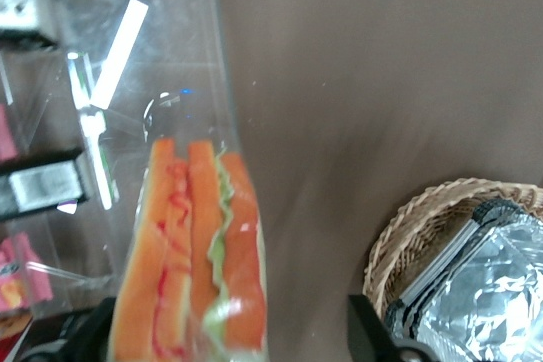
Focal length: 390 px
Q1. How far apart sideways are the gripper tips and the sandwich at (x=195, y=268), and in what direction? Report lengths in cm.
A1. 1.4 centimetres left to line up with the sandwich at (x=195, y=268).

